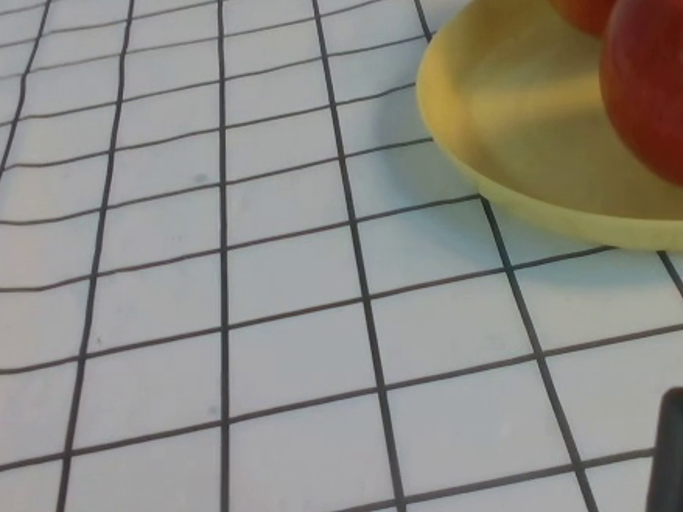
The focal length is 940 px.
The yellow plate at (531, 108) lies at roughly 36.2 centimetres from the camera.
The depth gap between the point at (346, 252) and the farther point at (235, 14) is 14.7 centimetres.
By my estimate, the point at (257, 481) is 26.5 centimetres from the camera.
